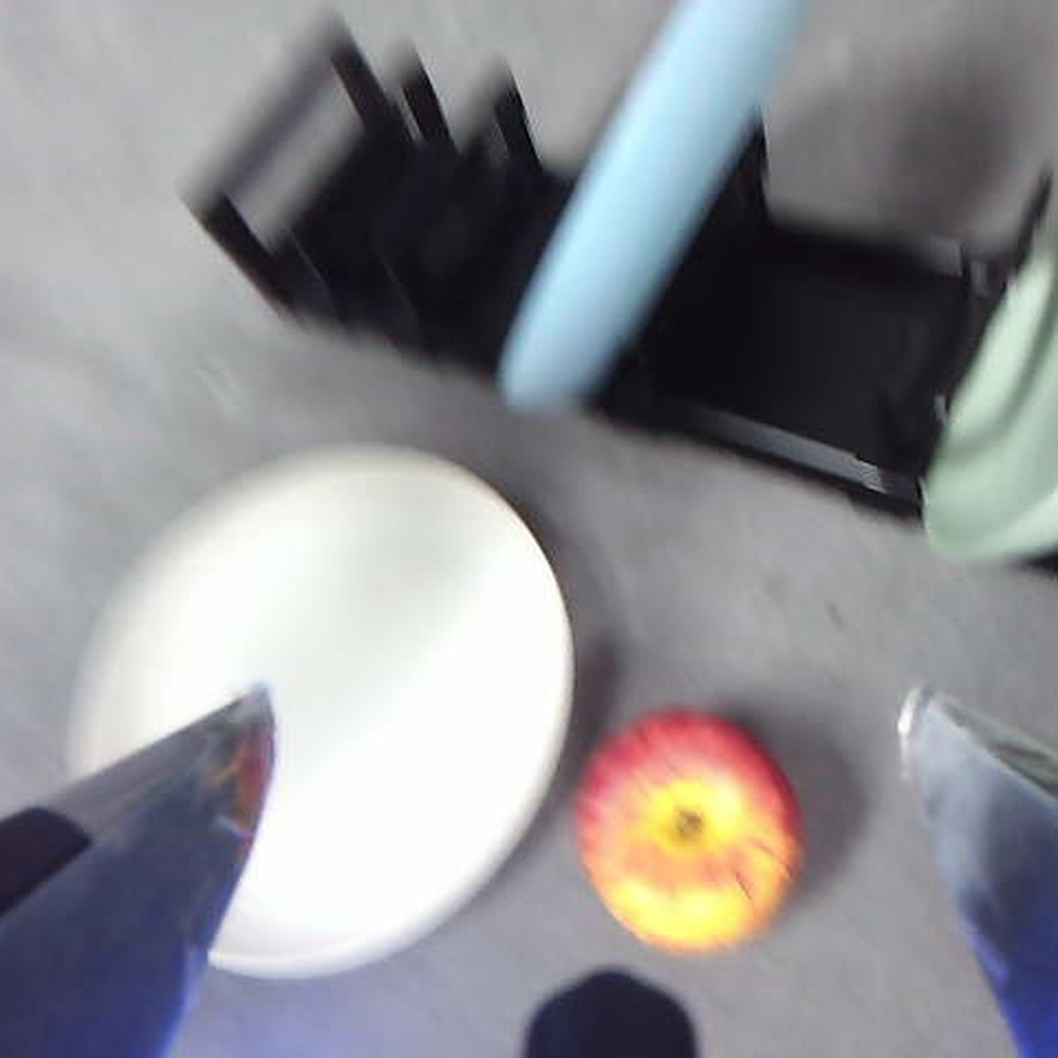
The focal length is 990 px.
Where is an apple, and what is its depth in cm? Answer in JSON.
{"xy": [688, 810], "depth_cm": 29.2}
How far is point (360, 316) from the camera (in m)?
0.46
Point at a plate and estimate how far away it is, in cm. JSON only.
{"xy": [364, 583], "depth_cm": 41.5}
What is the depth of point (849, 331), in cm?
41.2
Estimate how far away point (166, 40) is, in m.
0.63
